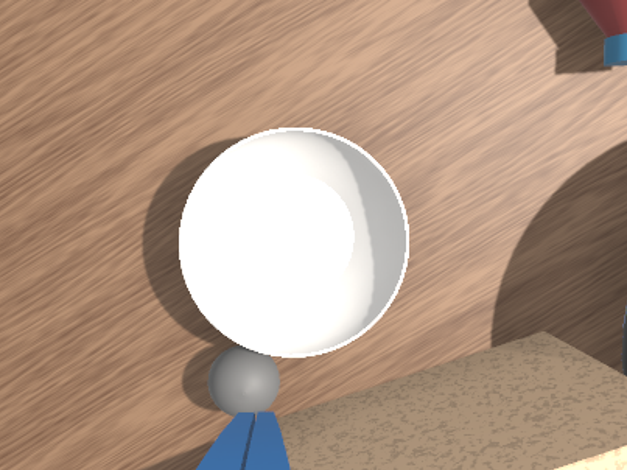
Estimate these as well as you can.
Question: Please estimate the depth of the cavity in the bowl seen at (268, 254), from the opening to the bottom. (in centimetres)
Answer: 3.4 cm.

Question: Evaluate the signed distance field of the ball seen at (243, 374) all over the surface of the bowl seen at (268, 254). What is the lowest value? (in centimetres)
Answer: 0.7 cm.

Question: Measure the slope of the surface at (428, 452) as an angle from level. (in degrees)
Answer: 90 deg.

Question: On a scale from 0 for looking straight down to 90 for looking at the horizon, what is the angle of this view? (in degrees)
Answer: 9 deg.

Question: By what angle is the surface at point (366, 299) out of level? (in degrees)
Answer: 58 deg.

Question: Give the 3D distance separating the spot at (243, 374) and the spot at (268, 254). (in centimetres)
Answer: 7.0 cm.

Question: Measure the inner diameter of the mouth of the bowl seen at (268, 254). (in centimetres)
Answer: 11.5 cm.

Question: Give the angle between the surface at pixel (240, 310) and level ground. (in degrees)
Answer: 53 deg.

